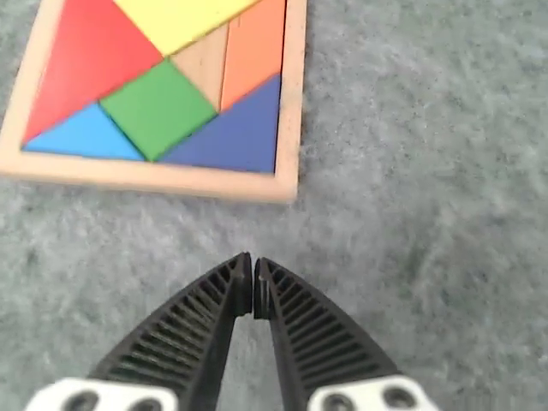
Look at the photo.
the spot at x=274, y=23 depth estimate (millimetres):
184
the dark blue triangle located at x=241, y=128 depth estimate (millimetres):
167
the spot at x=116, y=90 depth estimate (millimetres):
167
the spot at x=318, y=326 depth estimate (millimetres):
96
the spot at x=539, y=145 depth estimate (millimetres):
187
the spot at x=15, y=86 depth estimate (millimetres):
166
